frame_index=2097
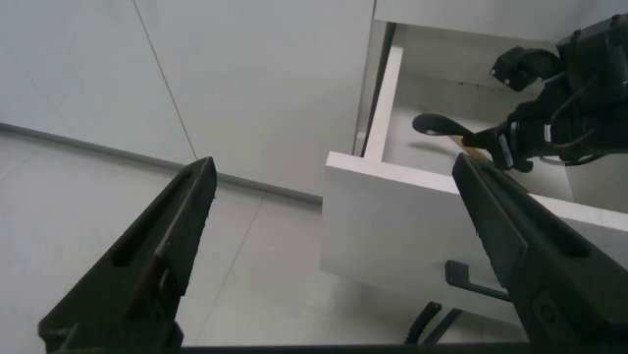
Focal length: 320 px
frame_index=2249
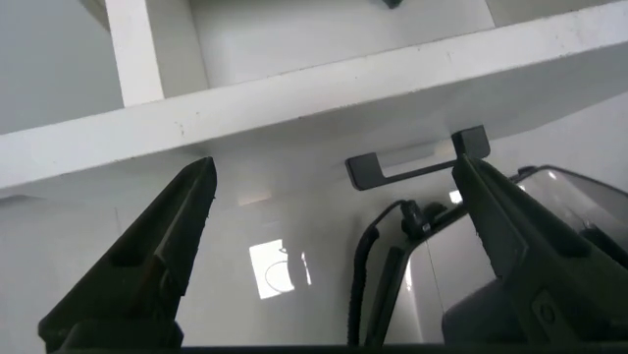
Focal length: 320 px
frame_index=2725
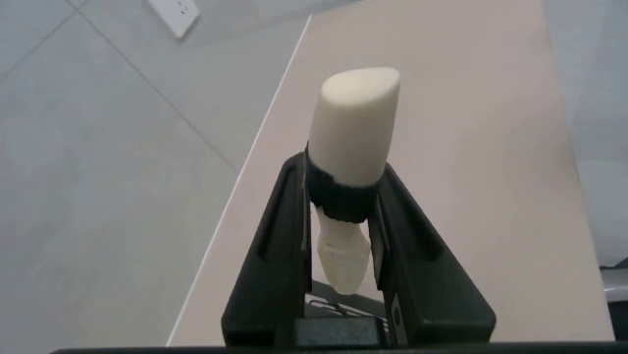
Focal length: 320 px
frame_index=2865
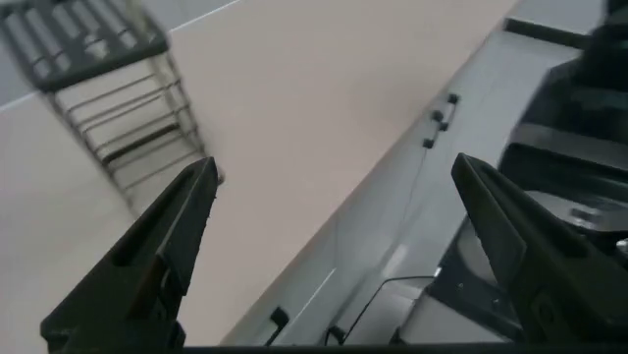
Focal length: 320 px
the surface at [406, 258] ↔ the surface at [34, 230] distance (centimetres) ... 115
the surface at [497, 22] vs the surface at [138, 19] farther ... surface at [497, 22]
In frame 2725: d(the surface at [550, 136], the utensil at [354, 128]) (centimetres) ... 56
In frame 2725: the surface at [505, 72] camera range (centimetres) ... 60
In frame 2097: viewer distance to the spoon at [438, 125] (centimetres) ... 50
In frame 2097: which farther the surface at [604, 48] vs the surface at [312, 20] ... surface at [312, 20]
